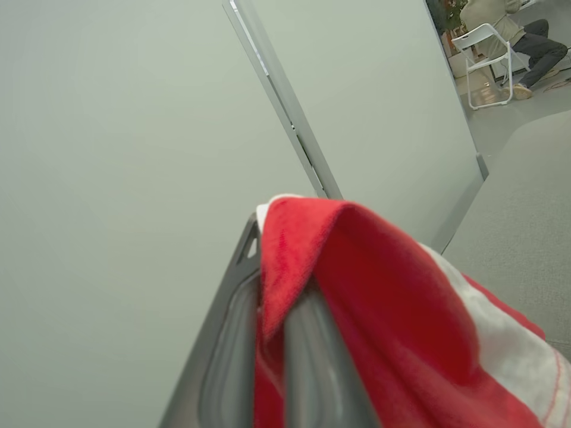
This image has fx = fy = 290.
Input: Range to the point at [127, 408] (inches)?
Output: 18.5 in
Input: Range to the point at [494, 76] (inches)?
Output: 114.0 in
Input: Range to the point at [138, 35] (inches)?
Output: 19.3 in
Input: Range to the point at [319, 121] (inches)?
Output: 30.7 in
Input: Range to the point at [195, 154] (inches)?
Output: 22.1 in
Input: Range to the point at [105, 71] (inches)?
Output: 17.9 in
